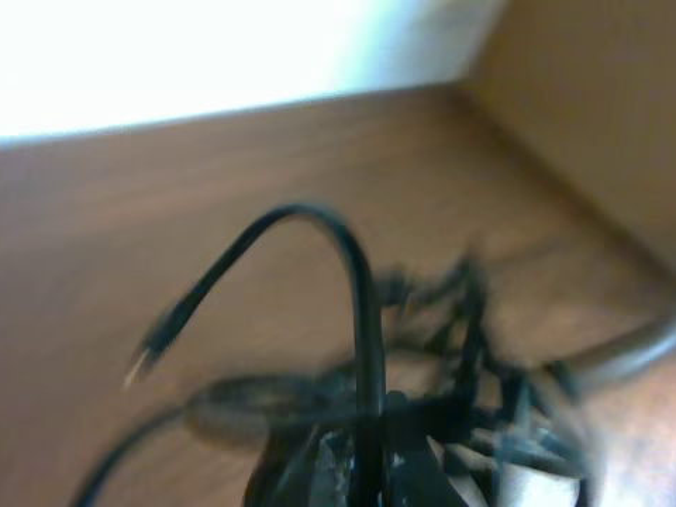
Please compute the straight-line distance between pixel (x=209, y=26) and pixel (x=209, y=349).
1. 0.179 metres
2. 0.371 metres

2.

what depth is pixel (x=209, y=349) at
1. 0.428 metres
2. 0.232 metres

1.

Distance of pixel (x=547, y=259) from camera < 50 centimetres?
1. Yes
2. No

2.

